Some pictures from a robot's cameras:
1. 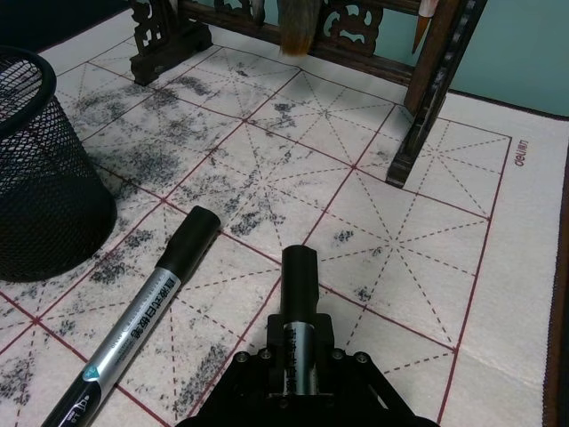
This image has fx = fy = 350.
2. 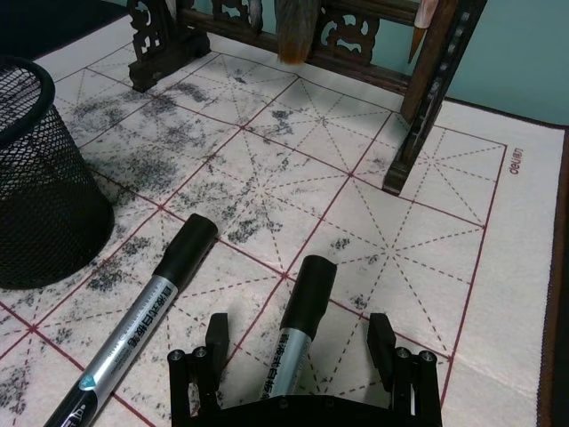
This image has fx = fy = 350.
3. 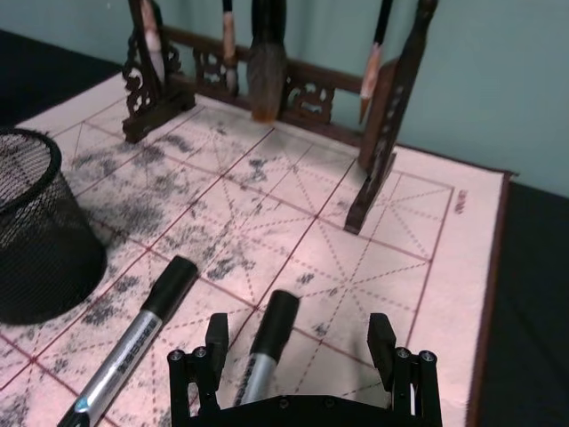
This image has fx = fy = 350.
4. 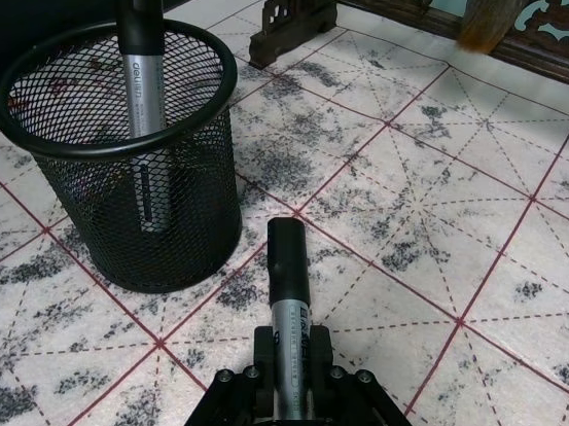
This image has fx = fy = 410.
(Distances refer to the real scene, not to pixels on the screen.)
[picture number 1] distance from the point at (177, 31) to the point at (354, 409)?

Straight line: 13.9 inches.

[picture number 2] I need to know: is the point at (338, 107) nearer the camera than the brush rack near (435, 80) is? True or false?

false

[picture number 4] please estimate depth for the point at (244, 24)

The depth is 14.8 inches.

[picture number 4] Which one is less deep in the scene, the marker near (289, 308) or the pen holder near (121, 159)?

The closer one is the pen holder.

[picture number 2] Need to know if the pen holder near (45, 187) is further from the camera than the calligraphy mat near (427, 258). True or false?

false

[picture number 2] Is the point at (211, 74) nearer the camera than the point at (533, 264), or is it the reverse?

The point at (533, 264), I think.

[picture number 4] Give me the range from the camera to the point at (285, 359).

It's 5.8 inches away.

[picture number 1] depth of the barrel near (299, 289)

Depth: 6.5 inches.

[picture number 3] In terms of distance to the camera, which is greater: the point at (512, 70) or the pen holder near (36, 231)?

I'd go with the point at (512, 70).

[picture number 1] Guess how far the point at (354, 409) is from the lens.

Roughly 4.2 inches.

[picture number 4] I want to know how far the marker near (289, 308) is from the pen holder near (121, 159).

I'd say 3.3 inches.

